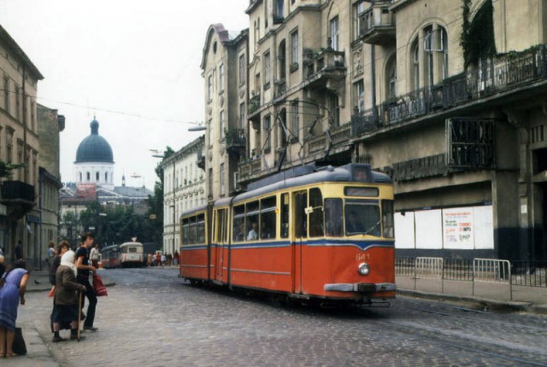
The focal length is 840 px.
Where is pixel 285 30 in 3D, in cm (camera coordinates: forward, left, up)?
(4425, -61, 805)

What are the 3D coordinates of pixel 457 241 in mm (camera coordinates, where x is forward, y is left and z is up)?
(28875, -6304, -1975)

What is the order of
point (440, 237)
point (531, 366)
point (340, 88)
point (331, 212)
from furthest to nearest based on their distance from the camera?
point (340, 88) → point (440, 237) → point (331, 212) → point (531, 366)

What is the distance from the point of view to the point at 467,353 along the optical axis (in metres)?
11.1

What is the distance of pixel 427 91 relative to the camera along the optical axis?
94.4ft

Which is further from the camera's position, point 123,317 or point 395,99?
point 395,99

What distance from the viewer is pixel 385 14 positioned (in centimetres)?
3328

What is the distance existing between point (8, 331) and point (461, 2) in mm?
20410

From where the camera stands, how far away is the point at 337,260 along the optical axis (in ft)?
55.0

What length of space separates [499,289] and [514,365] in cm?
1231

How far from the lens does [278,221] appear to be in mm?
19203

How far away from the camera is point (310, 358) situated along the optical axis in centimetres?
1095

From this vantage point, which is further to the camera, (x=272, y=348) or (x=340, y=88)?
(x=340, y=88)

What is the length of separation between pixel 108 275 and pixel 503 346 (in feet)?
128

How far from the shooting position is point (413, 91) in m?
29.7

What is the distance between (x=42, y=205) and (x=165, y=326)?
4574cm

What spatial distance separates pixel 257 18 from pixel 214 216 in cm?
2914

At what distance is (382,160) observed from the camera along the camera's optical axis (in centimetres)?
3356

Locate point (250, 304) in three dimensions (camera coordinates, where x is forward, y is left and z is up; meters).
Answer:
(21.16, 0.57, -3.03)

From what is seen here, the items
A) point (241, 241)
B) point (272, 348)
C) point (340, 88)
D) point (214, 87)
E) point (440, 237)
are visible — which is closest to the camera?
point (272, 348)

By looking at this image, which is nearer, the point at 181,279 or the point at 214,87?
the point at 181,279

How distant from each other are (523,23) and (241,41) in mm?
34913

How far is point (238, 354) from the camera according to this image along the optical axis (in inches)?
452
